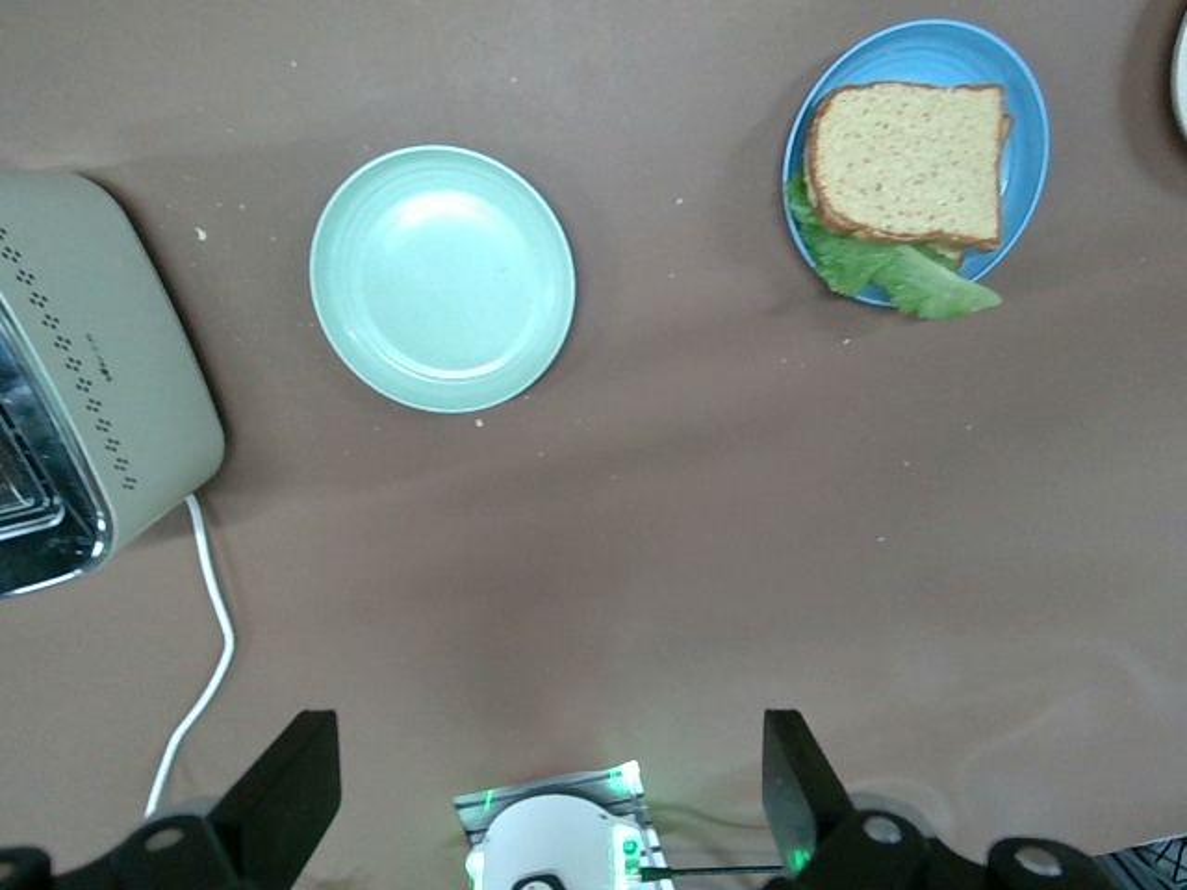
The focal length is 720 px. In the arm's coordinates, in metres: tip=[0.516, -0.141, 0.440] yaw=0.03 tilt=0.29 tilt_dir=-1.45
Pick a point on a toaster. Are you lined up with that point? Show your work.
Toaster: pixel (108, 421)
Going straight down, the gripper lands at: (570, 325)
Gap right in the picture ≈ -0.290 m
Gap up in the picture ≈ -0.022 m
Picture right, in the arm's axes = (cos(yaw), sin(yaw)) = (cos(0.03), sin(0.03)) = (1.000, 0.030)
Picture up, in the arm's axes = (-sin(yaw), cos(yaw)) = (-0.030, 1.000)
Move = gap right × picture right + gap up × picture up = -0.290 × (1.000, 0.030) + (-0.022) × (-0.030, 1.000) = (-0.289, -0.031) m
New position = tip + move = (0.516, -0.141) + (-0.289, -0.031) = (0.227, -0.172) m
Length of the move = √((-0.289)² + (-0.031)²) = 0.291 m
Lined up (within 0.02 m)? 0.291 ≥ 0.02, so no
